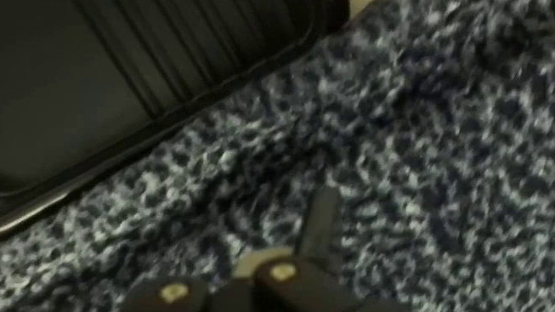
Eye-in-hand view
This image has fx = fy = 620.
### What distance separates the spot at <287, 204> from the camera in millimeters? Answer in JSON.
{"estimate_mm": 299}

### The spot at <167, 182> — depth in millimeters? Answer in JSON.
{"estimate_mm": 327}

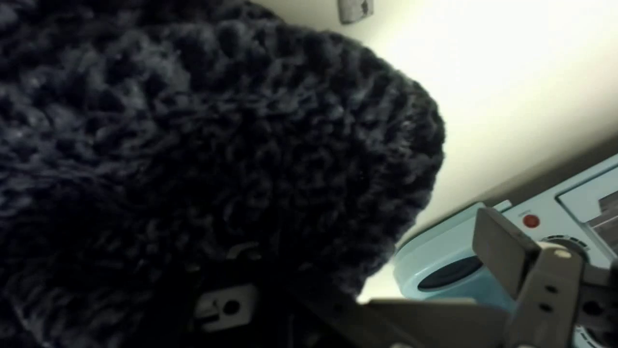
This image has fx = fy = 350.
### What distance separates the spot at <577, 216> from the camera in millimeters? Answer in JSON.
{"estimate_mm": 303}

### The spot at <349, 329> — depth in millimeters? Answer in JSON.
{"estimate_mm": 77}

